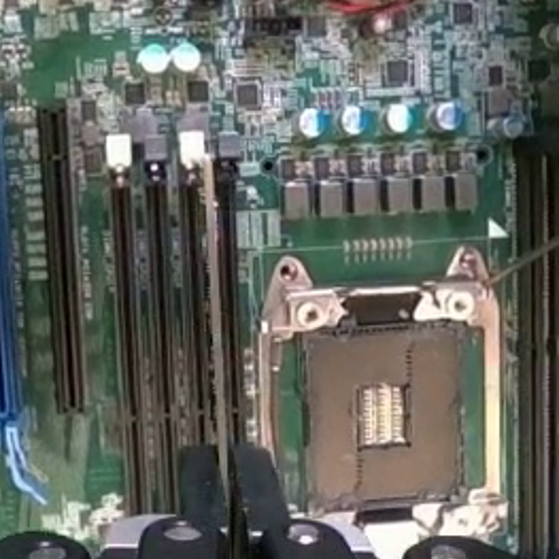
To get to the empty CPU socket in this view, which way must the ram slide, left or right? Format: JSON

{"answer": "right"}

Looking at this image, is the empty CPU socket too wide for a gripper whose fingers open to 26 mm? Format: JSON

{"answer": true}

With respect to the picture, does the ram head down or up to reach the empty CPU socket? Format: JSON

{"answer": "down"}

